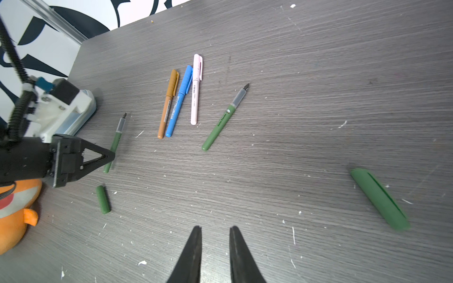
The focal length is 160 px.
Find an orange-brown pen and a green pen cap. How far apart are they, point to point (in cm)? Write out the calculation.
Orange-brown pen: pixel (175, 75), depth: about 32.9 cm
Green pen cap: pixel (384, 202), depth: about 15.1 cm
Offset in the image plane: about 30.9 cm
Depth offset = 32.9 - 15.1 = 17.8 cm
Total distance = sqrt(offset in the image plane^2 + depth offset^2) = sqrt(30.9^2 + 17.8^2) = 35.7 cm
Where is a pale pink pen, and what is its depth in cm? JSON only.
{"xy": [197, 58], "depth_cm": 31.3}
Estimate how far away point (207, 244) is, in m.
0.217
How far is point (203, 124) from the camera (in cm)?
27.7
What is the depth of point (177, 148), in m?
0.285
